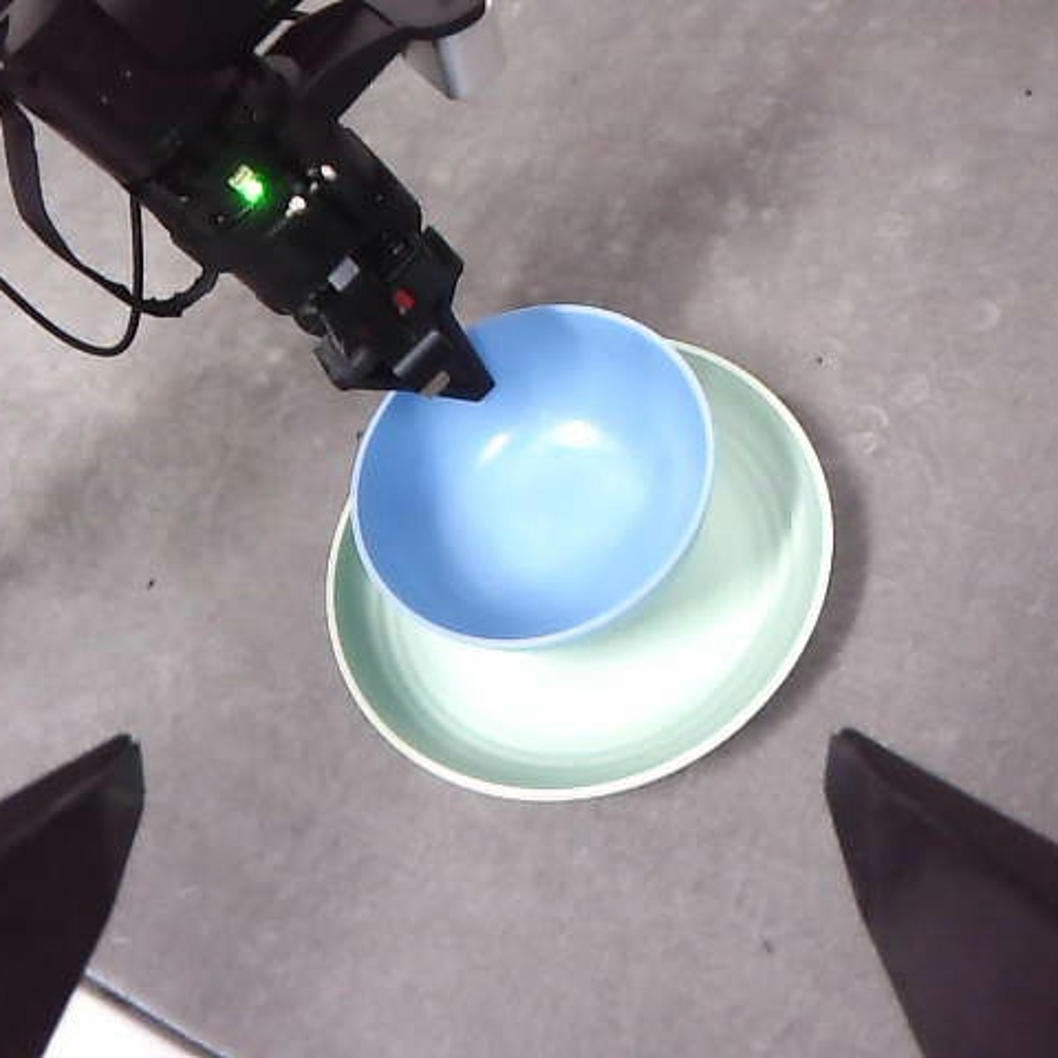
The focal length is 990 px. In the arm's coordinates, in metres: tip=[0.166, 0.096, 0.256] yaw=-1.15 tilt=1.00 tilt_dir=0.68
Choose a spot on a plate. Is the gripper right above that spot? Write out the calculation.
Plate: pixel (754, 607)
Where the gripper would land: (763, 1018)
Offset right in the image ≈ 0.017 m
Offset up in the image ≈ 0.137 m
Image right, in the arm's axes = (cos(yaw), sin(yaw)) = (cos(-1.15), sin(-1.15)) = (0.408, -0.913)
Image up, in the arm's axes = (-sin(yaw), cos(yaw)) = (0.913, 0.408)
Move = offset right × image right + offset up × image up = 0.017 × (0.408, -0.913) + 0.137 × (0.913, 0.408) = (0.132, 0.040) m
Target = tip + move = (0.166, 0.096) + (0.132, 0.040) = (0.298, 0.136) m
Length of the move = √(0.132² + 0.040²) = 0.138 m
Lined up (within 0.02 m)? 0.138 ≥ 0.02, so no
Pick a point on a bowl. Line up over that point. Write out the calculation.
Bowl: pixel (534, 472)
Where the gripper would land: (763, 1018)
Offset right in the image ≈ -0.060 m
Offset up in the image ≈ 0.203 m
Image right, in the arm's axes = (cos(yaw), sin(yaw)) = (cos(-1.15), sin(-1.15)) = (0.408, -0.913)
Image up, in the arm's axes = (-sin(yaw), cos(yaw)) = (0.913, 0.408)
Move = offset right × image right + offset up × image up = -0.060 × (0.408, -0.913) + 0.203 × (0.913, 0.408) = (0.161, 0.138) m
Target = tip + move = (0.166, 0.096) + (0.161, 0.138) = (0.327, 0.234) m
Length of the move = √(0.161² + 0.138²) = 0.212 m
Lined up to begin with (within 0.02 m)? 0.212 ≥ 0.02, so no
